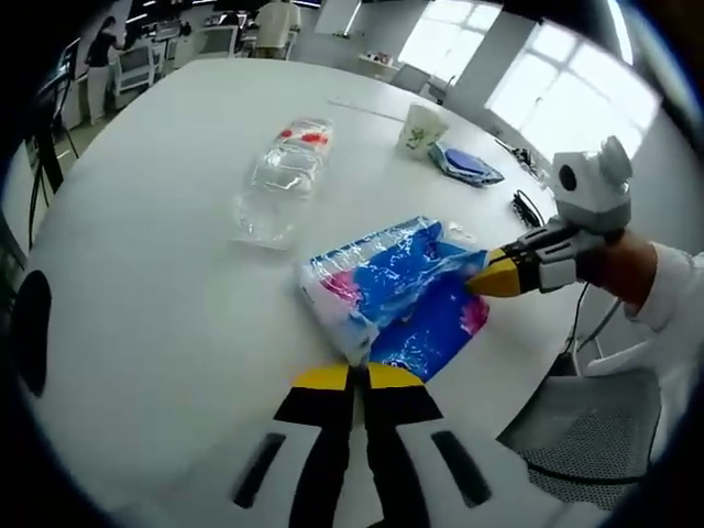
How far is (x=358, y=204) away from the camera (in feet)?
0.74

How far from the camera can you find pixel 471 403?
0.468 feet

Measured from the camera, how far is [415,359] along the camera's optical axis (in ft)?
0.45

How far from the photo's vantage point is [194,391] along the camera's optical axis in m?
0.09

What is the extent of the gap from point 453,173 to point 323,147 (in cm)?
28.5

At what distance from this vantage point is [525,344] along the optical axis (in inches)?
7.96

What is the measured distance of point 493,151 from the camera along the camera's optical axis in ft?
2.72

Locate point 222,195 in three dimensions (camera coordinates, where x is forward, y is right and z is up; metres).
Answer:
(0.172, -0.119, 0.058)

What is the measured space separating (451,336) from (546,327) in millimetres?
216

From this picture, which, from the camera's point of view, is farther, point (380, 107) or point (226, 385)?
point (380, 107)

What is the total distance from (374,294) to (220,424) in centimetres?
12.5

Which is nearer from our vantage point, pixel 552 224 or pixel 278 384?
pixel 278 384

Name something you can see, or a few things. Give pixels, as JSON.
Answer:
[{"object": "table", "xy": [132, 264]}]

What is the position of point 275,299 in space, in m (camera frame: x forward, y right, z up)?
(0.141, -0.054, -0.025)

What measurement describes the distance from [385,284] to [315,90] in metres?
0.51

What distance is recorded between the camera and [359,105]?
452mm

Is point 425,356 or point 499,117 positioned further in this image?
point 499,117

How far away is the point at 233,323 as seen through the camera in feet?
0.40
